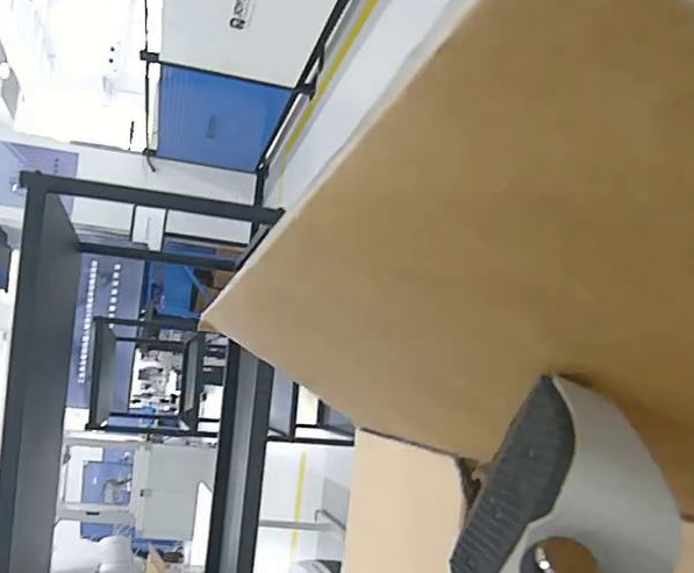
Ranking pixel x=4, y=496 and pixel x=102, y=171 by depth, the farther comes out as pixel x=102, y=171.
The camera depth at pixel x=449, y=477 is 24.2 centimeters.
Of pixel x=541, y=541 and pixel x=257, y=403, the one sitting further away is pixel x=257, y=403.
Looking at pixel x=62, y=150 and pixel x=237, y=560, the camera sits closer to pixel x=237, y=560.
From pixel x=257, y=403 to pixel x=237, y=560 it is 21.9 centimeters.
